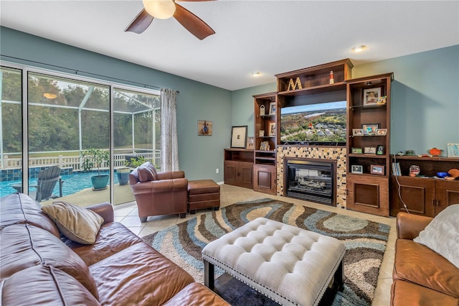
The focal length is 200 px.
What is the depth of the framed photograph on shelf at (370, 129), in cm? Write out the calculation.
Opposite edges: (362, 128), (378, 128)
Real span ≈ 29.2 cm
Span in pixels = 378 - 362 = 16 px
Depth = focal length × real span / span in pixels = 200 × 29.2 / 16 = 365.0 cm
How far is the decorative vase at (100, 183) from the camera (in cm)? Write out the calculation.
Opposite edges: (91, 181), (108, 181)
Real span ≈ 31.2 cm
Span in pixels = 108 - 91 = 17 px
Depth = focal length × real span / span in pixels = 200 × 31.2 / 17 = 367.1 cm
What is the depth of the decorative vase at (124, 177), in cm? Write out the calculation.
Opposite edges: (123, 167), (123, 185)
Real span ≈ 35.2 cm
Span in pixels = 185 - 167 = 18 px
Depth = focal length × real span / span in pixels = 200 × 35.2 / 18 = 391.1 cm
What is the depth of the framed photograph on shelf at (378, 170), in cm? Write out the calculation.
Opposite edges: (370, 169), (384, 169)
Real span ≈ 24.9 cm
Span in pixels = 384 - 370 = 14 px
Depth = focal length × real span / span in pixels = 200 × 24.9 / 14 = 355.7 cm
